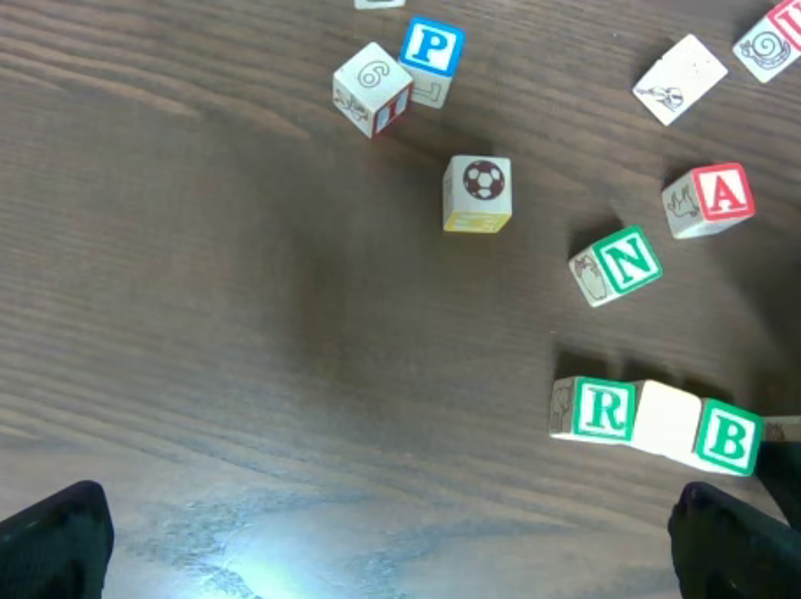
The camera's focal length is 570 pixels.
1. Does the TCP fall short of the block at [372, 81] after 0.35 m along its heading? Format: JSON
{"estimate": false}
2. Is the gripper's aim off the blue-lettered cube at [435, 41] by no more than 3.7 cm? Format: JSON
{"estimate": false}
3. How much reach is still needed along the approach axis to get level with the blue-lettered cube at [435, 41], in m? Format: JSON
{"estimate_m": 0.259}
